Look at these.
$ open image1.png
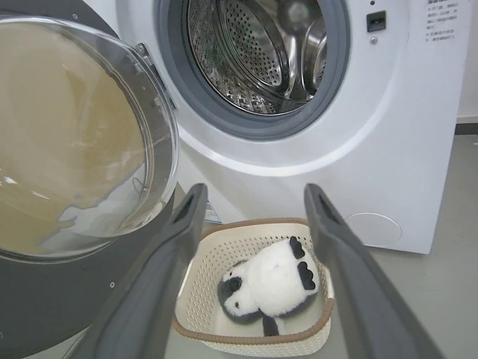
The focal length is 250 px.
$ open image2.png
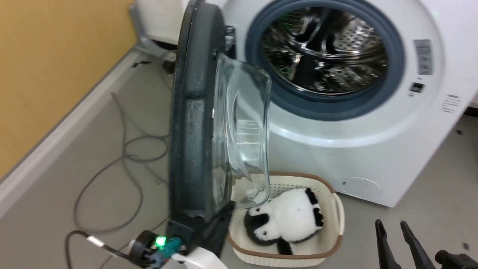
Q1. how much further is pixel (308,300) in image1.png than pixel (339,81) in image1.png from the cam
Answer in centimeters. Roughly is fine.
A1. 11 cm

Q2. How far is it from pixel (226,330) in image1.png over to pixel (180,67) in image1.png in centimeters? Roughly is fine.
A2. 56 cm

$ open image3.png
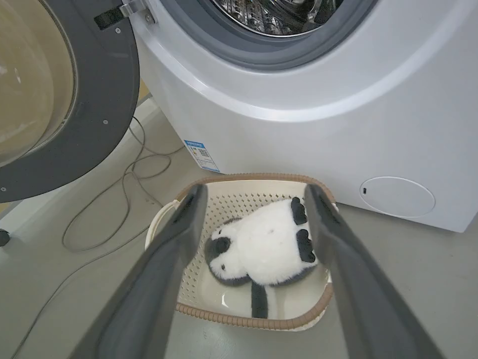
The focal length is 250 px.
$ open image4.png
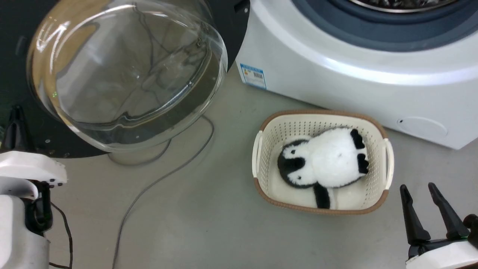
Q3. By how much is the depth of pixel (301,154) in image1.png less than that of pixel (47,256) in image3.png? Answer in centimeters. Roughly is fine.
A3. 26 cm

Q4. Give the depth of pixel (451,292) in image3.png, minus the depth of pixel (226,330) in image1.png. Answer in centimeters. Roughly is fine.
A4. -17 cm

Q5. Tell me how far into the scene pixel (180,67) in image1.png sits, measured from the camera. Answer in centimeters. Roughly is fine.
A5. 49 cm

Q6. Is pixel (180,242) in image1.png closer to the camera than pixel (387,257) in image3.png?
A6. yes

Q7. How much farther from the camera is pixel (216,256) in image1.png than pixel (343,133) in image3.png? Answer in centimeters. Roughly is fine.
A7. 25 cm

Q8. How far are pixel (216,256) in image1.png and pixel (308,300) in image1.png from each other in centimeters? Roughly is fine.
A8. 24 cm

